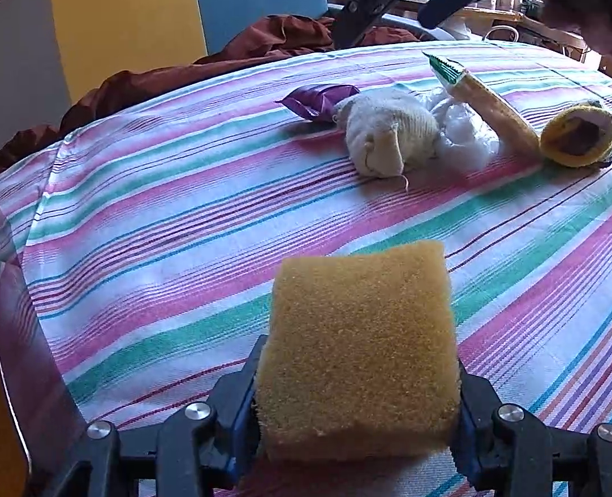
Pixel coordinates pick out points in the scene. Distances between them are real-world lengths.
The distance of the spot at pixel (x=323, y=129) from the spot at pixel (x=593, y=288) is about 215 mm.
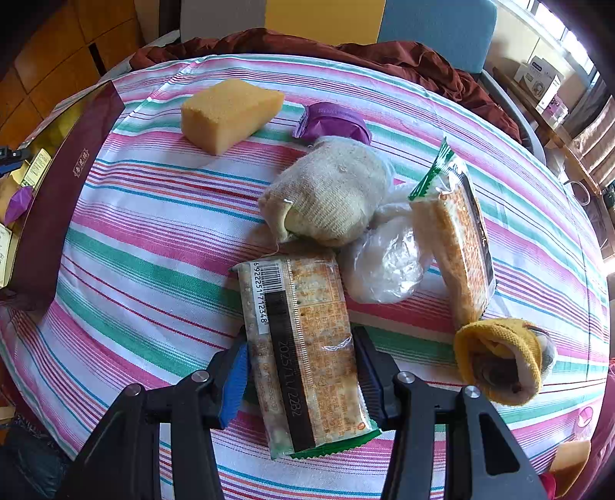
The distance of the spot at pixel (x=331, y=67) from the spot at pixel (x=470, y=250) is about 296 mm.
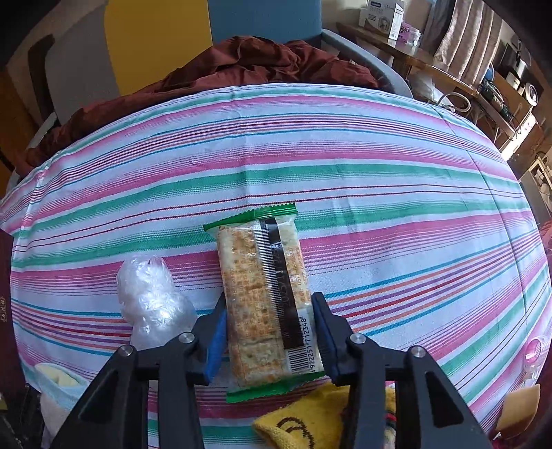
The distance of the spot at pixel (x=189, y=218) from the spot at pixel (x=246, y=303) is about 83 mm.
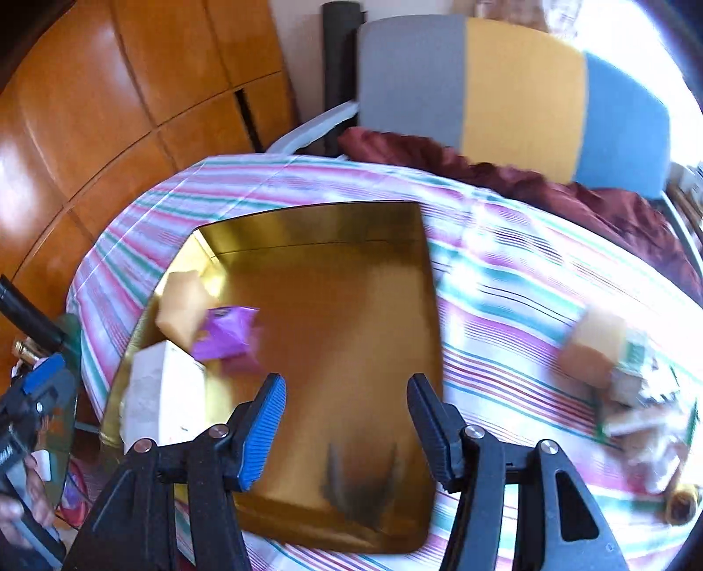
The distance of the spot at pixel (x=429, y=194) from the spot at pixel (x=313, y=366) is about 270 mm.
